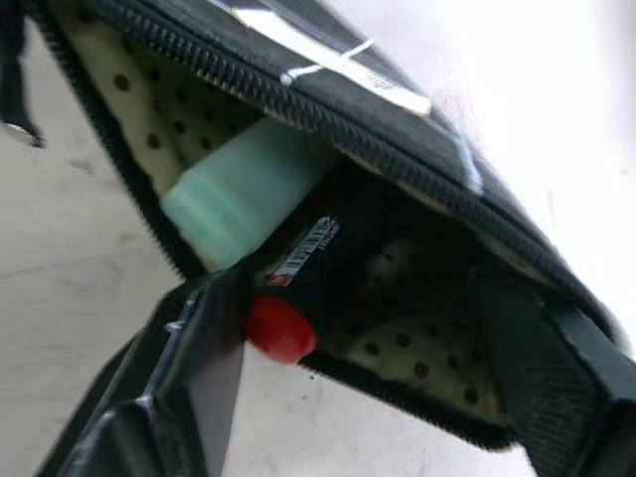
- is point (94, 181) closer than 6.7 cm to the camera
(1) Yes
(2) No
- (2) No
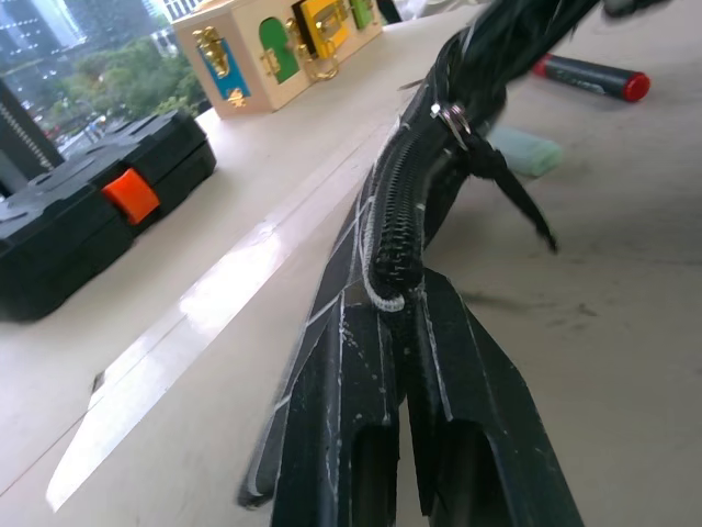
- is the highlighter seen at (529, 152) closer than 10 cm to the camera
(1) No
(2) Yes
- (1) No
